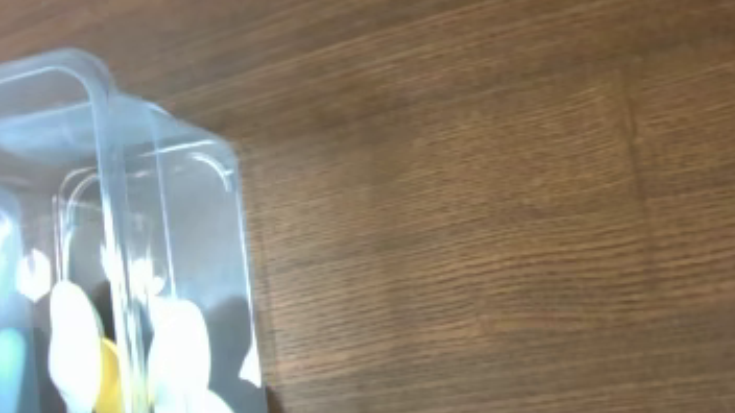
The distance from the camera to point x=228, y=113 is 343 mm.
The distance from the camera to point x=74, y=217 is 369 mm.
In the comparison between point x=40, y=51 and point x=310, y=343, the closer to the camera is point x=310, y=343.
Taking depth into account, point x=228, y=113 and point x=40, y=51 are 126 mm apart.
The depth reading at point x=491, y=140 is 292 mm.
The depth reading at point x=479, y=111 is 296 mm.
